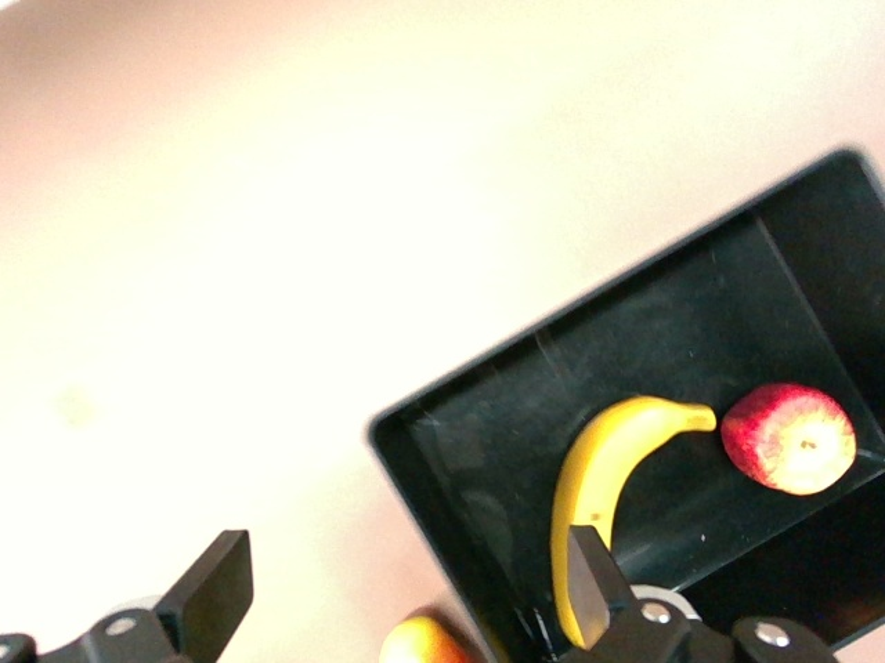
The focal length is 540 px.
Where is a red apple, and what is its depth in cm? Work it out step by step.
Pixel: (788, 439)
Opposite edges: (755, 481), (825, 393)
Apparent size = √((825 - 755)² + (481 - 393)²) = 112 px
True size ≈ 7.1 cm
Distance = focal length × true size / apparent size = 540 × 7.1 / 112 = 34.2 cm
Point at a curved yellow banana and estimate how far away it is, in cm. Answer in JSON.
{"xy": [598, 462], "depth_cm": 35.7}
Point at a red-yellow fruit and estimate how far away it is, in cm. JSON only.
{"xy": [421, 644], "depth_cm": 35.6}
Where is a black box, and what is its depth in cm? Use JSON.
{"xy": [458, 456], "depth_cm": 39.3}
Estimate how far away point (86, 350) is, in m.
0.393
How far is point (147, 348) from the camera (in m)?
0.393
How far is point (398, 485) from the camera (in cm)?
29.9
